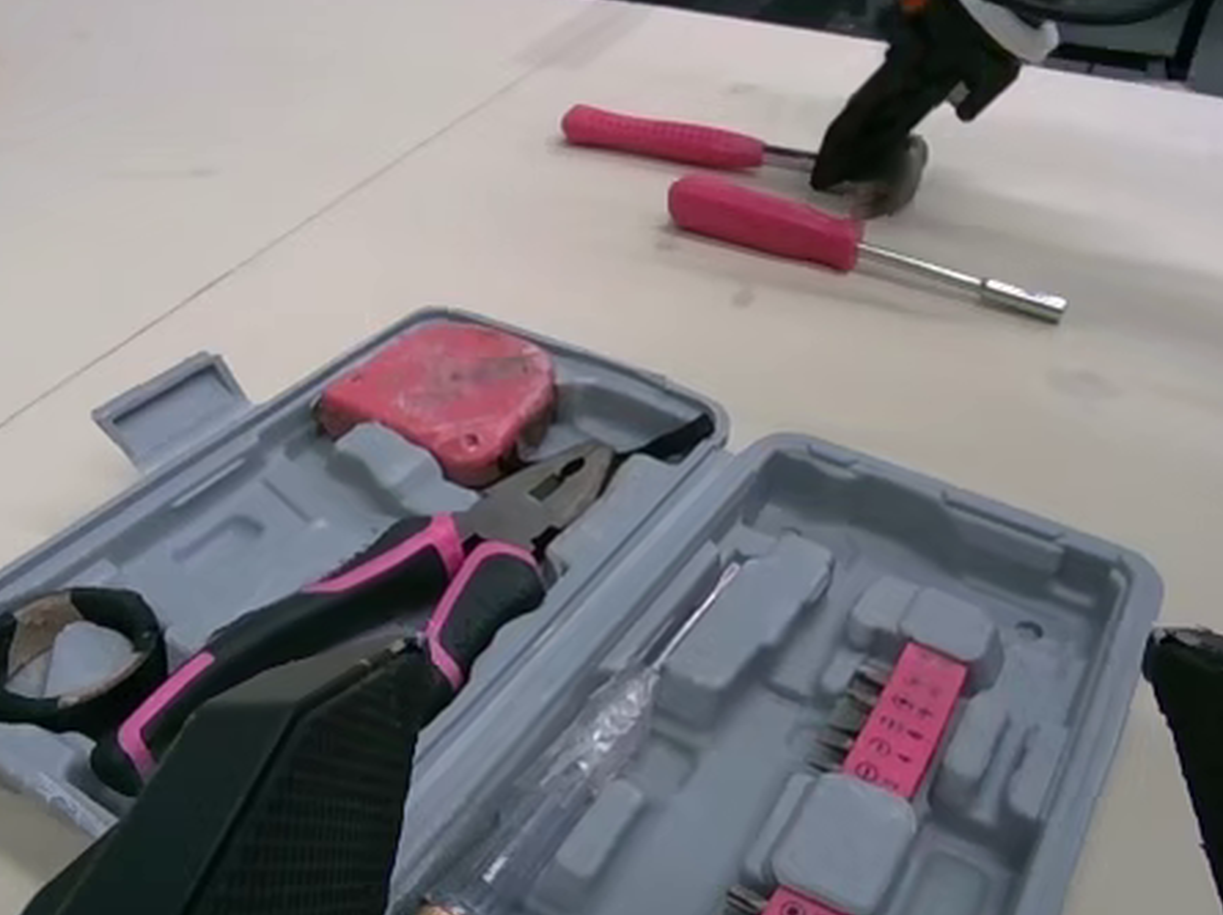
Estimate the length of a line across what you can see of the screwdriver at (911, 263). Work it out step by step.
True size ≈ 17.0 cm
Opposite edges: (669, 194), (1065, 307)
Size in the image = √((1065 - 669)² + (307 - 194)²) = 412 px
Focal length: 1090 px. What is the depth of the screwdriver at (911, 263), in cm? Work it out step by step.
Distance from the camera = focal length × true size / size in the image = 1090 × 17.0 / 412 = 45.0 cm
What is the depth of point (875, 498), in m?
0.31
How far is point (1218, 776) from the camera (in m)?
0.09
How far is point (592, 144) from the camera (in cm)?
53.1
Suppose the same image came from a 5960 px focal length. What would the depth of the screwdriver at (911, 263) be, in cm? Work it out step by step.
Distance from the camera = focal length × true size / size in the image = 5960 × 17.0 / 412 = 245.9 cm
